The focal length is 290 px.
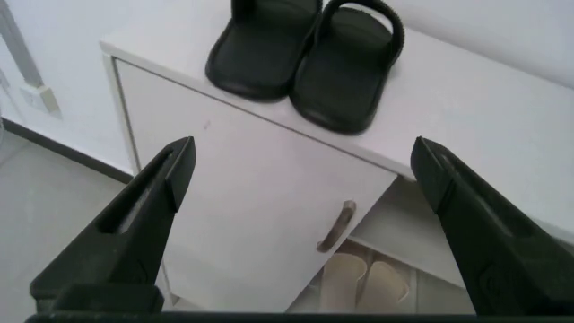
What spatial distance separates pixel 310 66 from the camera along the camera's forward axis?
0.966 ft

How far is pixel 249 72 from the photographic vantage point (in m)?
0.270

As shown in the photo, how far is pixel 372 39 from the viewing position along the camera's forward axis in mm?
334

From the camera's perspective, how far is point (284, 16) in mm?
334

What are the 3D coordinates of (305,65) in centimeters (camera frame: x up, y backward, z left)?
(9.4, -29.4, -2.0)

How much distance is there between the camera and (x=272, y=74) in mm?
275

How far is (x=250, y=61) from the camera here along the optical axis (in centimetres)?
28.1

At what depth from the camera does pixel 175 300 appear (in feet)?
2.639

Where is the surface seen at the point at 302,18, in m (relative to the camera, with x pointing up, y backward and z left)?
(0.163, -0.335, -0.020)

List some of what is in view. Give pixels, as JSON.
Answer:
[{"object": "pale slippers", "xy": [381, 285]}, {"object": "handle", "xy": [336, 228]}]

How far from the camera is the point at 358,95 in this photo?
0.278 metres
